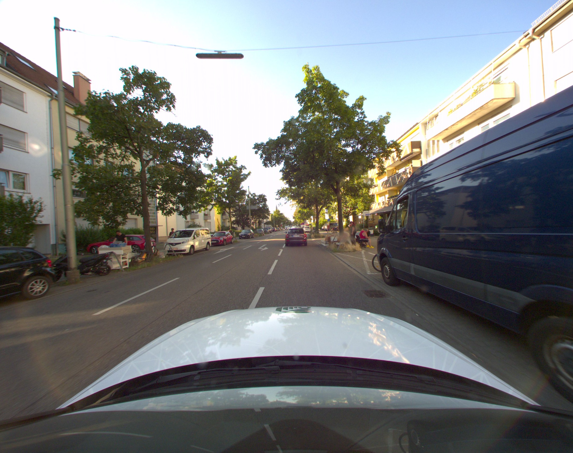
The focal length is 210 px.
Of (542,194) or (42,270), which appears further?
(42,270)

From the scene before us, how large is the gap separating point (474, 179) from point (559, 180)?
0.86 m

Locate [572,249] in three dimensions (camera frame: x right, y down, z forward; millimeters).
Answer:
(2183, 186, 1658)

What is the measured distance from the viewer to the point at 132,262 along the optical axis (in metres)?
10.3

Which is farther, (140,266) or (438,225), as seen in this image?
(140,266)

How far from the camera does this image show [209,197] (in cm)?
2506

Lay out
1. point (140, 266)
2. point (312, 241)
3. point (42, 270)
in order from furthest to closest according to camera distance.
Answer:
point (312, 241) → point (140, 266) → point (42, 270)

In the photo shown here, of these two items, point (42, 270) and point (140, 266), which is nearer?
point (42, 270)

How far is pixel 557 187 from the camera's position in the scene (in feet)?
5.87

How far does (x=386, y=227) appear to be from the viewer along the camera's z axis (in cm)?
518

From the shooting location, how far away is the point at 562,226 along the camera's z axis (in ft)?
5.72

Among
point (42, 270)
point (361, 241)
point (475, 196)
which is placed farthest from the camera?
point (361, 241)

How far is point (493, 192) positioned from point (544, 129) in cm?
67

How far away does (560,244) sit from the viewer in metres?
1.77

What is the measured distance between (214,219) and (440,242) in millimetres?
50508

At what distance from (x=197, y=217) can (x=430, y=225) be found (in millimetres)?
40714

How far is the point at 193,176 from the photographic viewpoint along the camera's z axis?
12341 mm

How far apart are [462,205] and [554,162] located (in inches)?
40.4

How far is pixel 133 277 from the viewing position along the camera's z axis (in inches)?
311

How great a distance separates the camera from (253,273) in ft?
23.6

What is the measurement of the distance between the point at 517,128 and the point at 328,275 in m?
5.25

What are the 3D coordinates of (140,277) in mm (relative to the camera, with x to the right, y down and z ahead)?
(-5574, 1896, 7940)

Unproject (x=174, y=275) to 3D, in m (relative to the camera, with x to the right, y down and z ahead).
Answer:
(-4.11, 1.77, 7.62)
